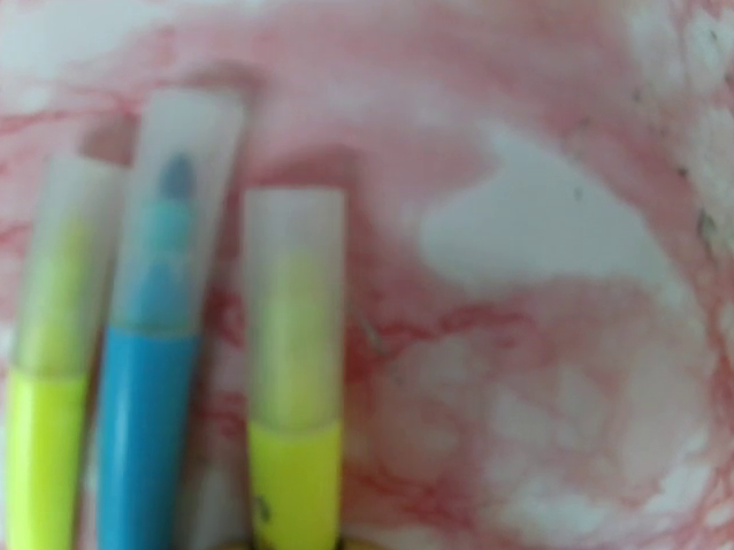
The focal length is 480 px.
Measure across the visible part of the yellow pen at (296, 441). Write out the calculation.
Physical size ~ 1.5 cm
Edge pixels: (249, 441), (341, 441)
Size in the image = 341 - 249 = 92 px
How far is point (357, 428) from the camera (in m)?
0.09
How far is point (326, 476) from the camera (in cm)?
7.4
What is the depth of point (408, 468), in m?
0.09
